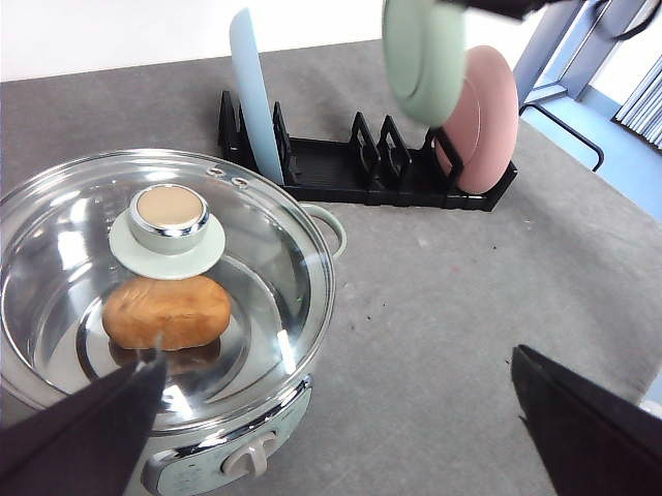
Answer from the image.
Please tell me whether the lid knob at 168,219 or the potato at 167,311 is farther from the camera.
potato
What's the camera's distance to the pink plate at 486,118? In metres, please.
0.580
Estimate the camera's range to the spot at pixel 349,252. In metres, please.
0.584
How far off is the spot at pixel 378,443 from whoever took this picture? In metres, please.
0.430
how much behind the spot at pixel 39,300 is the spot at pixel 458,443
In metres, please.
0.095
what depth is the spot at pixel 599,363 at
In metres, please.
0.572
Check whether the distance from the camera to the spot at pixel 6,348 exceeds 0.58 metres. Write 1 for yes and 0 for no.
0
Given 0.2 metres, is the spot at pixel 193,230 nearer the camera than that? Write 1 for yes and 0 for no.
0
